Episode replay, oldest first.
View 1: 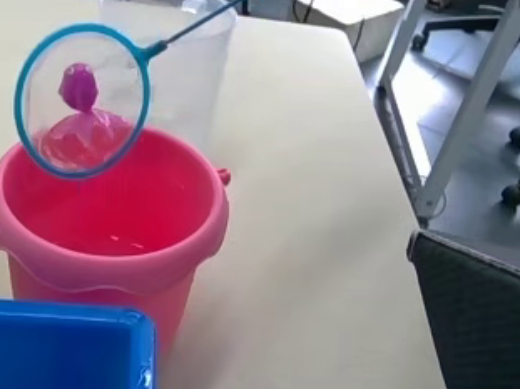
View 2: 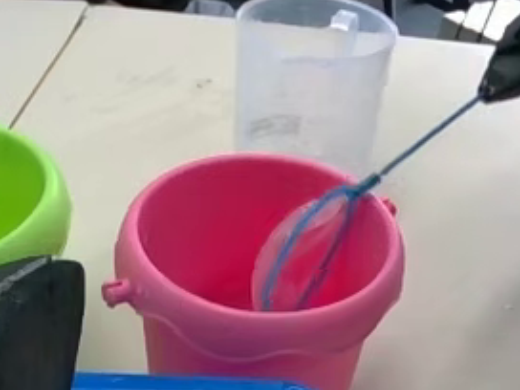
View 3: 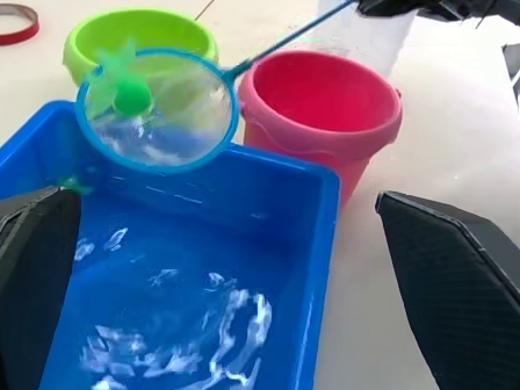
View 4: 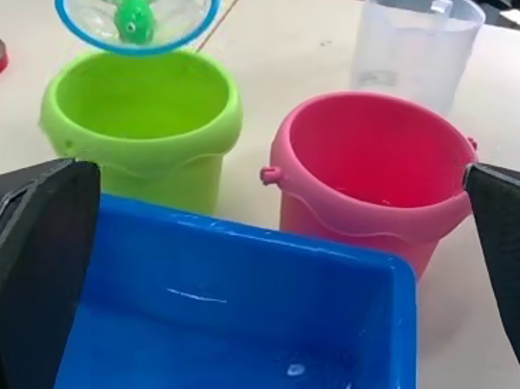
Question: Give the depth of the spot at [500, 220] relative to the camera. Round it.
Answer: 9 centimetres.

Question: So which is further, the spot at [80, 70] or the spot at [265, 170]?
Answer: The spot at [80, 70].

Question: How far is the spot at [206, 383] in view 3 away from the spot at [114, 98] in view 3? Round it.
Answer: 16 centimetres.

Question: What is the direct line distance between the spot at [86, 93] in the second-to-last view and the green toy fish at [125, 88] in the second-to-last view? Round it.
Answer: 2 centimetres.

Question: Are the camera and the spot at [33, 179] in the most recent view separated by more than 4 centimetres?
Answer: Yes.

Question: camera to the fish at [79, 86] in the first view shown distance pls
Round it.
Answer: 29 centimetres.

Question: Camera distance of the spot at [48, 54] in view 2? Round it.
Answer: 66 centimetres.

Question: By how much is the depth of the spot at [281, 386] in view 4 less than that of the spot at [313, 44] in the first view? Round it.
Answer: 44 centimetres.

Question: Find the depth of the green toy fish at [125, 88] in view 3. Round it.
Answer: 22 centimetres.

